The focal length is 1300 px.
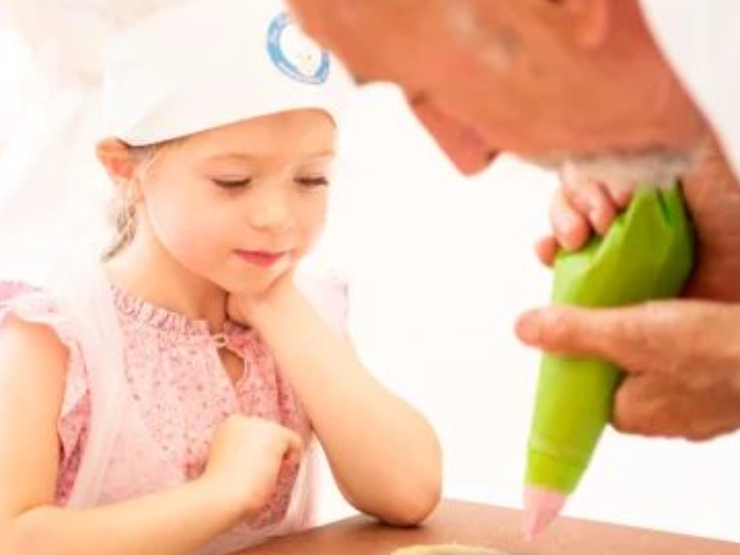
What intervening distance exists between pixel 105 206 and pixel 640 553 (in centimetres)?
81

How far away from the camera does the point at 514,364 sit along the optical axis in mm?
2241

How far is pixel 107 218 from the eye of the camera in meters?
1.67

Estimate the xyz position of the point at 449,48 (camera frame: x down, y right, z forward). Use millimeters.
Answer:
(-119, 41, 680)

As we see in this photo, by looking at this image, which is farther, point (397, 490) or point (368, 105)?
point (368, 105)

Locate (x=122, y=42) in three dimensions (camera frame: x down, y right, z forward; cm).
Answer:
(-26, -28, 146)

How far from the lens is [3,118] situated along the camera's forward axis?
7.81 feet

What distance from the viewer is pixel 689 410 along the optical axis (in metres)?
0.92

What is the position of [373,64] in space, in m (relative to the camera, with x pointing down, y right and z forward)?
(-0.12, 0.00, 0.71)

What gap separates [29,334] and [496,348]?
3.52 ft

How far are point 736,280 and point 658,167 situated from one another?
236 millimetres

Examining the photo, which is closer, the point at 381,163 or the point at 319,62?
the point at 319,62

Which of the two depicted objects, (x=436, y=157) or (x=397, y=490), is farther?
(x=436, y=157)

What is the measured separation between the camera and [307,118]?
1450mm

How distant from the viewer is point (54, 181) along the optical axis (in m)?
1.73

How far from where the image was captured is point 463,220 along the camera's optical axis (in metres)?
2.29

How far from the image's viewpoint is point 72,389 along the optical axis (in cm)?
136

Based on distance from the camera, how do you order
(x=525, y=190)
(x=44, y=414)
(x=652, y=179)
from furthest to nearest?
(x=525, y=190), (x=44, y=414), (x=652, y=179)

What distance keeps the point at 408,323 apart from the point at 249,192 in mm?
979

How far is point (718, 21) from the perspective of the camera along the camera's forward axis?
0.54m

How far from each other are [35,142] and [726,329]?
1116 mm

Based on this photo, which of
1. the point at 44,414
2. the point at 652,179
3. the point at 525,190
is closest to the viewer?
the point at 652,179

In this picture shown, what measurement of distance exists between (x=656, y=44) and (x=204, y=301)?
958 millimetres
